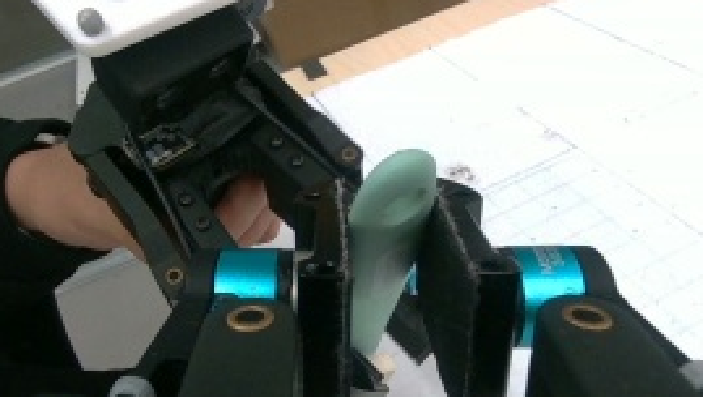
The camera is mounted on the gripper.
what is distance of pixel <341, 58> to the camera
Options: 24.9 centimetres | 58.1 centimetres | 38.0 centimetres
58.1 centimetres

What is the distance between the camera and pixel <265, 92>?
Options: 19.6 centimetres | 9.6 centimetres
19.6 centimetres

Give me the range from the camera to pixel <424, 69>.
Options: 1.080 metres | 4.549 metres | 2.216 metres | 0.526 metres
0.526 metres

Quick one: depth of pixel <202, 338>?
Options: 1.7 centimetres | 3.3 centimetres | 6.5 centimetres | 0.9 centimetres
6.5 centimetres

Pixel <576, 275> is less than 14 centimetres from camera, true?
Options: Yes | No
Yes

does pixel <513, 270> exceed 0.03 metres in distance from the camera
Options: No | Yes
Yes

